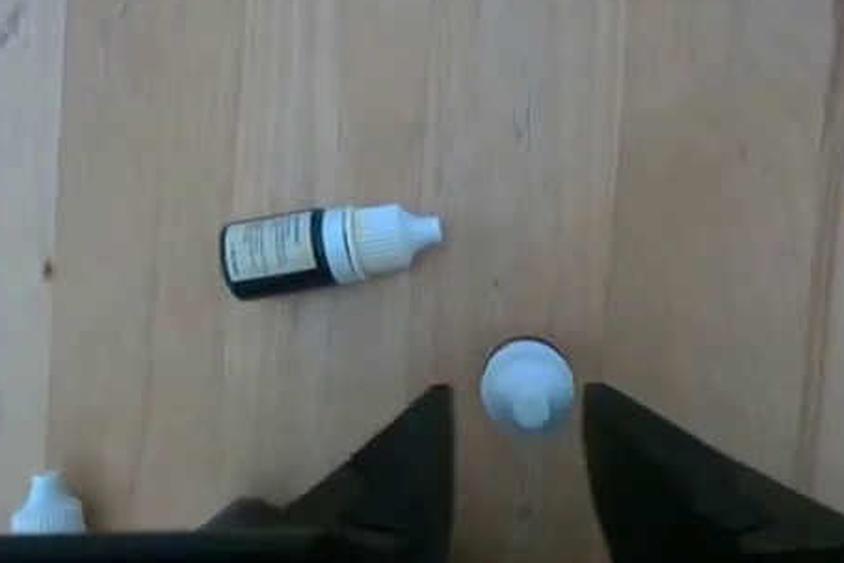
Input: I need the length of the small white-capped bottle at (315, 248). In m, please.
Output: 0.046 m
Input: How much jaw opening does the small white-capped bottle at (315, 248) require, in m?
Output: 0.016 m
